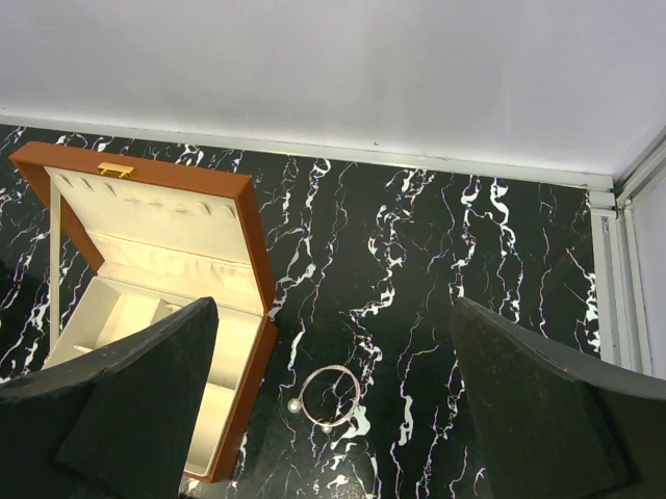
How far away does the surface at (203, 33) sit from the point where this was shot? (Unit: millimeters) 500 millimeters
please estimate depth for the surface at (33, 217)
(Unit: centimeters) 61.9 centimeters
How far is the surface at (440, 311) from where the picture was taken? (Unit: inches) 19.6 inches
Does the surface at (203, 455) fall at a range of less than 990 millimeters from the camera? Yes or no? yes
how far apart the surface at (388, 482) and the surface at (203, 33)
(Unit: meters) 0.562 meters
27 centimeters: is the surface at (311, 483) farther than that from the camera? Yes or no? yes
